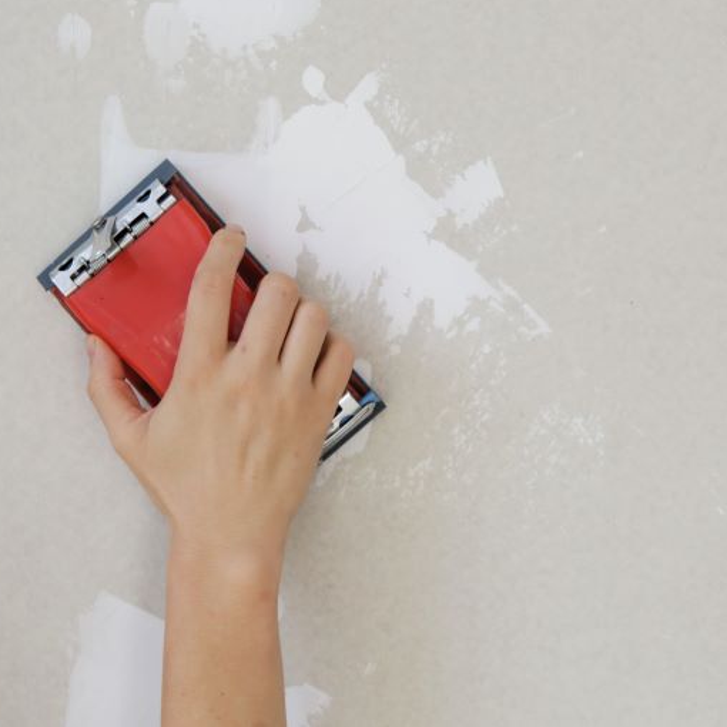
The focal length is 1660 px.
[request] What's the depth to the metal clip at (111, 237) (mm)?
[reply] Approximately 804 mm.
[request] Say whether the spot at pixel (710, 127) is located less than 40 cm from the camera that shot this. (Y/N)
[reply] N
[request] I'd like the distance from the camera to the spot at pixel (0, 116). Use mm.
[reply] 831 mm.
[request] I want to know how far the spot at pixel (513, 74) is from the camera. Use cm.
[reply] I'd say 83.8 cm.
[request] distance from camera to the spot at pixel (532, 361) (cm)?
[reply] That's 83.9 cm.
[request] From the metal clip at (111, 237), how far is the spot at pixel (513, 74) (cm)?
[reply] The distance is about 21.5 cm.
